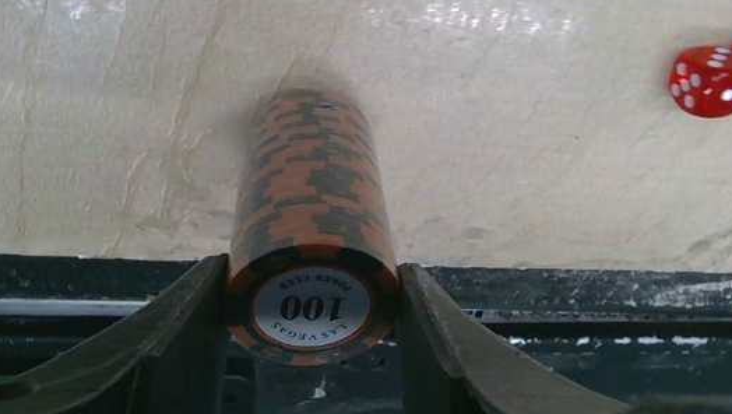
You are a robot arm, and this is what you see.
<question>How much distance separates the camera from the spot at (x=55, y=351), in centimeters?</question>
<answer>23.5 cm.</answer>
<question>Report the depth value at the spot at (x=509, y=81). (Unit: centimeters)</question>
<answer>19.4 cm.</answer>
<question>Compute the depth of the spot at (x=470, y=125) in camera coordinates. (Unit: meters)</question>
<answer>0.203 m.</answer>
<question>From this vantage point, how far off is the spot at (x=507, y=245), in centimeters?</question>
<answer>24.2 cm.</answer>
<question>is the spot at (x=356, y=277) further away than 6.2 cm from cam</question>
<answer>Yes.</answer>
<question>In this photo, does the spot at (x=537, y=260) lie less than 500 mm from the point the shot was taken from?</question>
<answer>Yes.</answer>
